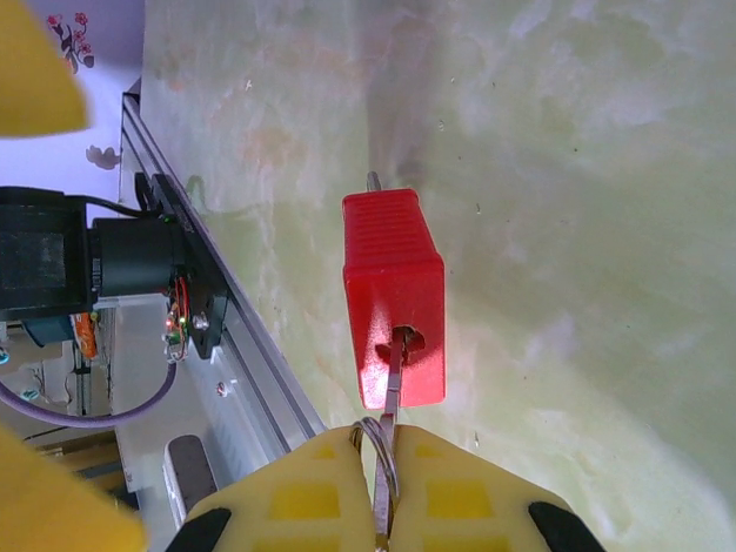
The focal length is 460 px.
Estimate depth: the key located at column 392, row 375. Answer in mm.

93mm

Tell me the distance from the viewpoint to the red padlock located at column 394, row 287. Answer in mm.

92mm

I want to know how far pixel column 635, row 260 is from the camera. Answer in mm.

101mm

What is the depth value of pixel column 339, row 36, in mm?

189mm

Which of pixel column 295, row 40 and pixel column 513, row 491 is at the greater distance from the camera?

pixel column 295, row 40

Using depth, how far is the red padlock located at column 394, row 287 from pixel column 339, row 36, in mm?

141mm

Distance of the key located at column 392, row 375 relative to pixel column 513, row 491, in mm?

33mm

